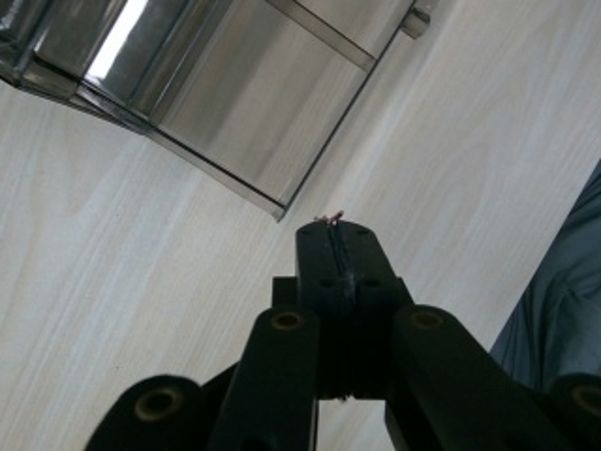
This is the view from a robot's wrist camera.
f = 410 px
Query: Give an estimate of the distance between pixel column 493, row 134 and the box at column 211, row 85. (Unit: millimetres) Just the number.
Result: 154
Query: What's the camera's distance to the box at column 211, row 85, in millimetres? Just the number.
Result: 214
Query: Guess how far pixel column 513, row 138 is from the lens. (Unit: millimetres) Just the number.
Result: 222
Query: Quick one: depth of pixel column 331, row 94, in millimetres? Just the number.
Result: 217
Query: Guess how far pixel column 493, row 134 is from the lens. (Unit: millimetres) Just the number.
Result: 222
